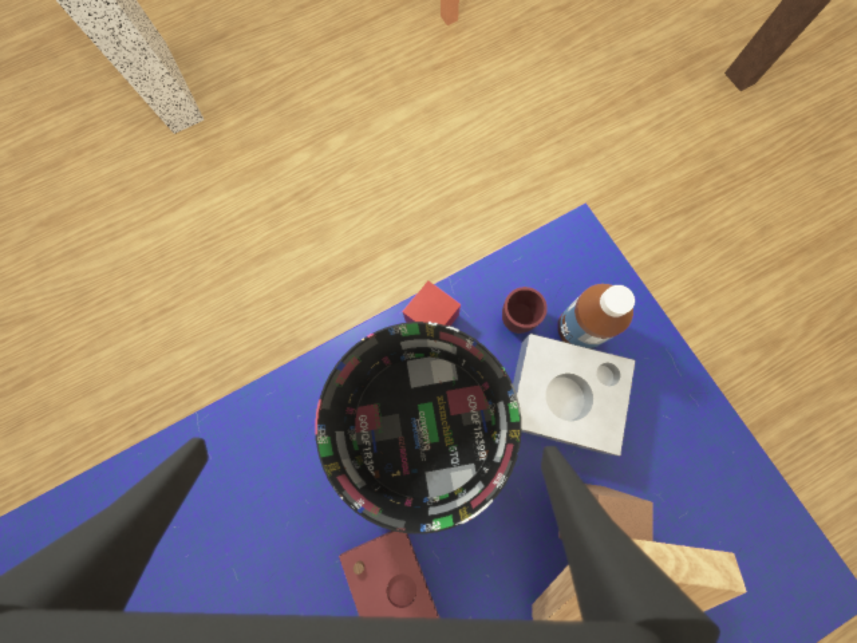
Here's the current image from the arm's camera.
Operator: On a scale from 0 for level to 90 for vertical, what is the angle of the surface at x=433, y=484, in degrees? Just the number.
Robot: 0
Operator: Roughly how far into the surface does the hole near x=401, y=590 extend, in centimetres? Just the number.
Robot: 0.7
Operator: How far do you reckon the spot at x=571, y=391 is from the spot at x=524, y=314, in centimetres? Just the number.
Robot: 11.3
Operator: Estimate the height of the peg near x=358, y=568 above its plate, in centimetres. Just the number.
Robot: 0.9
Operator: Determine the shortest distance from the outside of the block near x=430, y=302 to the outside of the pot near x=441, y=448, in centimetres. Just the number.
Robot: 1.3
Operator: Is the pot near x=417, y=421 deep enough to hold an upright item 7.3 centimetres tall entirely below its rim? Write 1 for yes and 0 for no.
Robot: 1
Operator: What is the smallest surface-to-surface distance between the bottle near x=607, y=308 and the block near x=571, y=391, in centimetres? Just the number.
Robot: 0.8
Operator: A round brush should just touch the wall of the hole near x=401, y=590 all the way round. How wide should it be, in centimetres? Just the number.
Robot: 3.4
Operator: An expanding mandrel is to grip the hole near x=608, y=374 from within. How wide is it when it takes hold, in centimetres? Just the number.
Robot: 2.7
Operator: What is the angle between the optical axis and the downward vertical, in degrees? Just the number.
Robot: 14
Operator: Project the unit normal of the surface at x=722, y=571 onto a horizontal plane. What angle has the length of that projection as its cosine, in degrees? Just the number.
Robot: 60
